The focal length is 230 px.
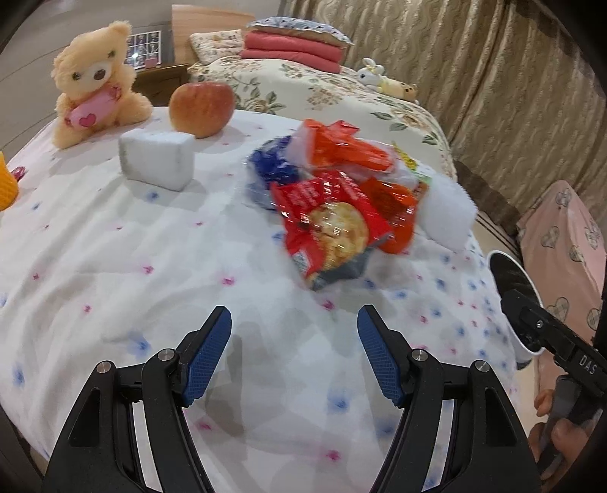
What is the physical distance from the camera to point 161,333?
11.4 cm

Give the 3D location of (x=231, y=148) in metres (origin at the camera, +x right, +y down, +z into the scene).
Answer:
(-0.074, -0.124, 0.263)

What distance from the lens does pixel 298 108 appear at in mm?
849

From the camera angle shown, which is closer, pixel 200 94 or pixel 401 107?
pixel 200 94

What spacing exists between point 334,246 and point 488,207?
2202 mm

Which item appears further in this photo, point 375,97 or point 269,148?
point 375,97

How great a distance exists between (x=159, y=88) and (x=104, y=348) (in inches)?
51.03

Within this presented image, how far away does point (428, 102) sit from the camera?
1.36 metres

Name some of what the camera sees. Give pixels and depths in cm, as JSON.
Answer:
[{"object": "red apple", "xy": [201, 108], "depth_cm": 23.1}]

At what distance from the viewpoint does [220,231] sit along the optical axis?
174 millimetres

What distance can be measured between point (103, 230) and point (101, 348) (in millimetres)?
101

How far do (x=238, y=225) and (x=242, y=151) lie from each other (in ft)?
0.42

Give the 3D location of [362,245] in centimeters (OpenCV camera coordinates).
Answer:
(4.2, -0.2, 13.5)

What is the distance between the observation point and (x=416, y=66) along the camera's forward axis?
1.21 metres

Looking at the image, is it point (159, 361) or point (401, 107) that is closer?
point (159, 361)

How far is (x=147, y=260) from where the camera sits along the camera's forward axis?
0.468ft

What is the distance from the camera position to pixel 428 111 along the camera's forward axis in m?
1.40

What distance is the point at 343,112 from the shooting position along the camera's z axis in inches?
30.68
